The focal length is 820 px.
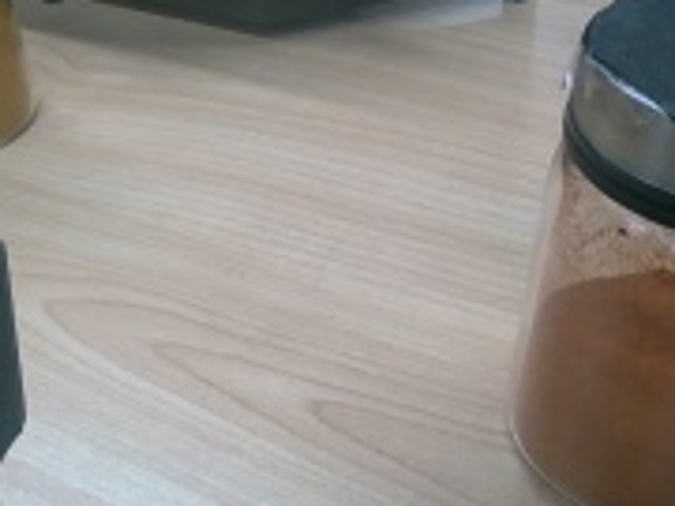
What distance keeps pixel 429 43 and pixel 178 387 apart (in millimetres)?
237

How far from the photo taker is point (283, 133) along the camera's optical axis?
1.149ft

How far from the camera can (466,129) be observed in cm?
35.0

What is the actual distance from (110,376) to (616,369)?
148 millimetres

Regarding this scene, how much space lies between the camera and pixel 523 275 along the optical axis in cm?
28.2

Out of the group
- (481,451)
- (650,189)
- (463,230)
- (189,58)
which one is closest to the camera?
(650,189)

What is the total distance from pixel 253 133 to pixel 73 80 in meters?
0.10

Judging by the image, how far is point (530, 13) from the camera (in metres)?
0.43

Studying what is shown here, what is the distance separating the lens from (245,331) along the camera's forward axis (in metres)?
0.26

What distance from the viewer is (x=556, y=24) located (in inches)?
16.58

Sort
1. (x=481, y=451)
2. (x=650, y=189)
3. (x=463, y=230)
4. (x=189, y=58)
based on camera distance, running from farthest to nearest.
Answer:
1. (x=189, y=58)
2. (x=463, y=230)
3. (x=481, y=451)
4. (x=650, y=189)

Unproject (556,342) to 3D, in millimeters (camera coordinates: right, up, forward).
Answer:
(50, -20, 187)

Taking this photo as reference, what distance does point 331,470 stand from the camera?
0.738 ft

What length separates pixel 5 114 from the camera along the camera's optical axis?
0.34 m

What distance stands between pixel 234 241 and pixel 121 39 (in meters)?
0.18

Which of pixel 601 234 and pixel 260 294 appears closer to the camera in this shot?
pixel 601 234

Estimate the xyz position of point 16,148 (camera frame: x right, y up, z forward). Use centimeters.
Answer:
(-13.7, 4.5, 34.3)

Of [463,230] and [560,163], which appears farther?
[463,230]

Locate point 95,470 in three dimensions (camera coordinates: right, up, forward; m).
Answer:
(-0.066, -0.059, 0.224)

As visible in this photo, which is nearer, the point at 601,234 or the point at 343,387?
the point at 601,234

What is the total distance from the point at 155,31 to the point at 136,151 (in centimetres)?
11.1

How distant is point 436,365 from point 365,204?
83 millimetres

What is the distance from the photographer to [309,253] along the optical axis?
29.2cm
